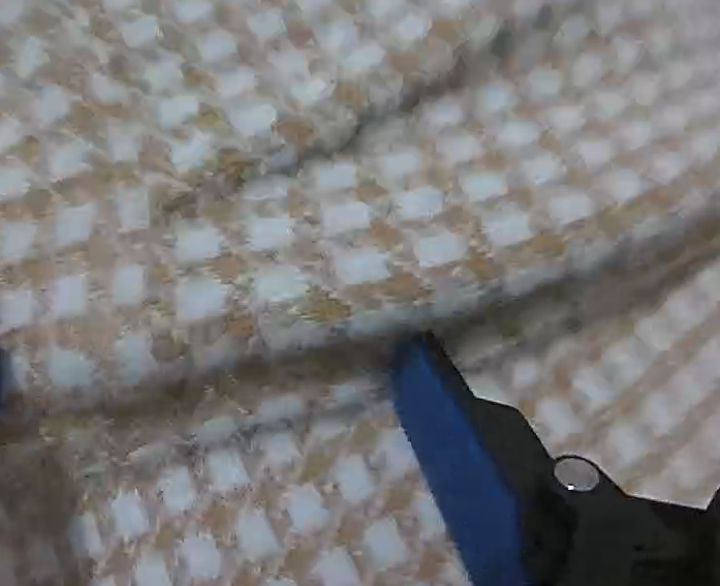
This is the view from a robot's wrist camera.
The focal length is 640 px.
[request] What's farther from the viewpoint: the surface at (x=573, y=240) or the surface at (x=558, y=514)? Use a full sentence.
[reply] Between the surface at (x=573, y=240) and the surface at (x=558, y=514), the object deeper in the scene is the surface at (x=573, y=240).
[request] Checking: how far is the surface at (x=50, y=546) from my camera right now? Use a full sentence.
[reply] The surface at (x=50, y=546) appears at a camera distance of 10.0 cm.
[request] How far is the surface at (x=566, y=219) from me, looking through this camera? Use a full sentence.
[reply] Judging by eye, the surface at (x=566, y=219) is 11.9 cm from the camera.
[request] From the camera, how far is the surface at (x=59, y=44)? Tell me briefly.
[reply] The surface at (x=59, y=44) is at a depth of 12.1 cm.
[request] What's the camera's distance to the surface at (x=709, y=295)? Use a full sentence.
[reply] The range from the camera to the surface at (x=709, y=295) is 13.6 cm.
